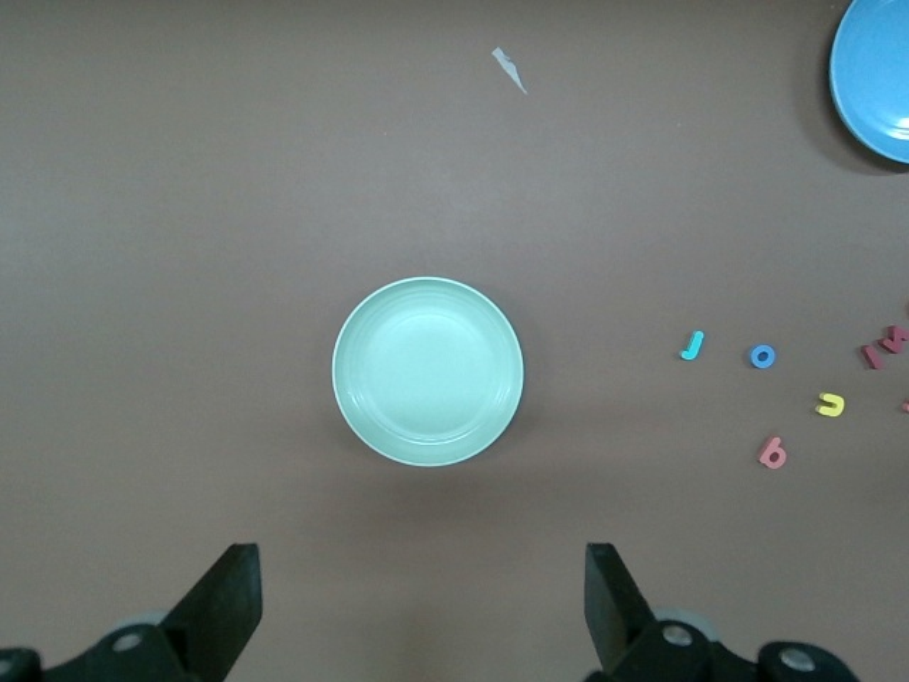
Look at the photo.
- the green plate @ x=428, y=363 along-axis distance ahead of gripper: 424 millimeters
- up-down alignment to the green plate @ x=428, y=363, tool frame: 8 millimeters up
